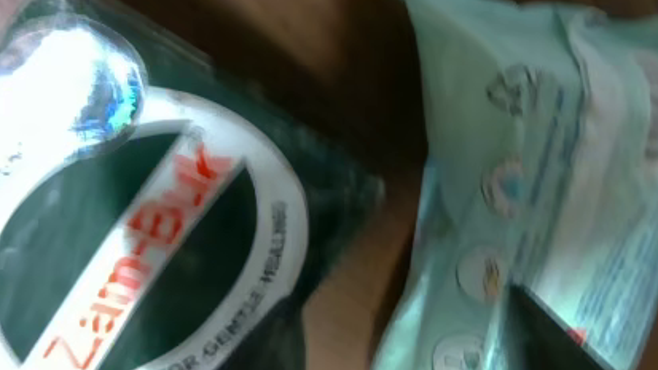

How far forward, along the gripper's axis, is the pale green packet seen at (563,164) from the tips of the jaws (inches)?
0.5 inches
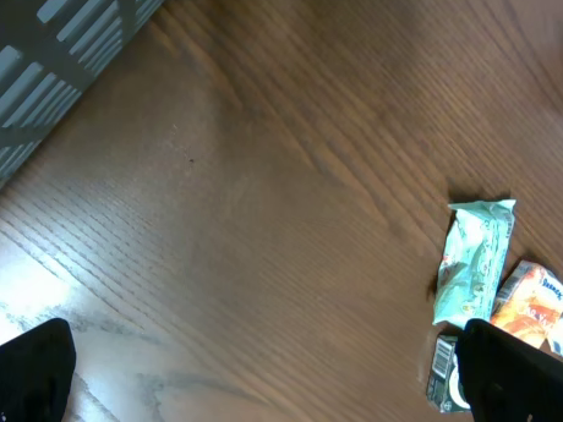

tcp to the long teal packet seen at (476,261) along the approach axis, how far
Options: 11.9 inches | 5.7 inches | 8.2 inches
8.2 inches
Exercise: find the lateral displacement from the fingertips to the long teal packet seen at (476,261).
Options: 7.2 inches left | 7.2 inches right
7.2 inches right
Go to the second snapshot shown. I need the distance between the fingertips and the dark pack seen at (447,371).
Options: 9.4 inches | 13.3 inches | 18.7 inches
13.3 inches
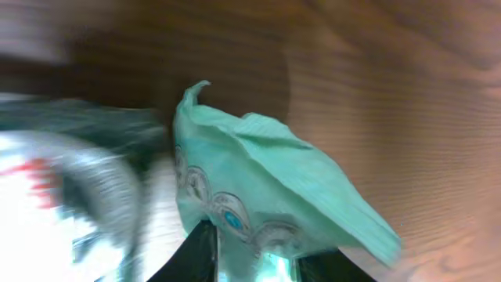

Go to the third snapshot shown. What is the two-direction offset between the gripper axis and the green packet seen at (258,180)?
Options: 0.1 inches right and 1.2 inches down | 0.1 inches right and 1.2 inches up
0.1 inches right and 1.2 inches up
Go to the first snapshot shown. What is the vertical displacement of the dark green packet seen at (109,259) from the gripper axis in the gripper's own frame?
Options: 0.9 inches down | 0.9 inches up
0.9 inches up
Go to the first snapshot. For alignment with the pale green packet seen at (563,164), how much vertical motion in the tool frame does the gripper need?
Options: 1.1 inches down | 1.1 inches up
1.1 inches up
